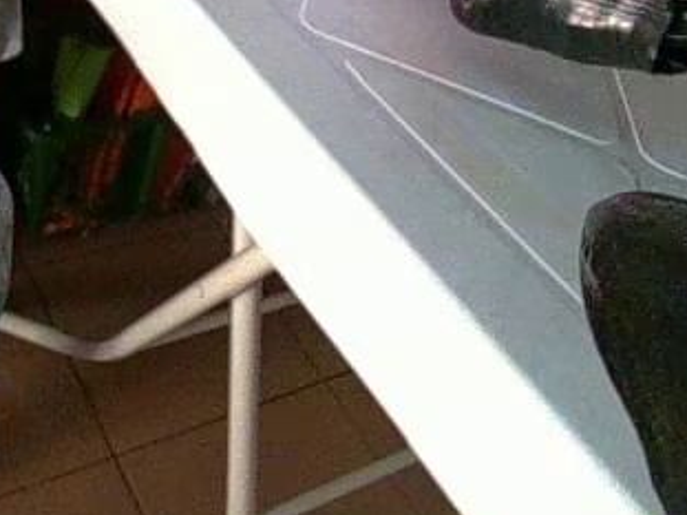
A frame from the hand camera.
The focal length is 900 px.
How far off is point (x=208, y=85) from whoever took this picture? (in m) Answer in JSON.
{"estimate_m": 0.268}
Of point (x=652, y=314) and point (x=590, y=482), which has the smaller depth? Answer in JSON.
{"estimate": "point (x=652, y=314)"}
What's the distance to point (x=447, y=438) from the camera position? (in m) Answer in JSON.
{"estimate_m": 0.218}
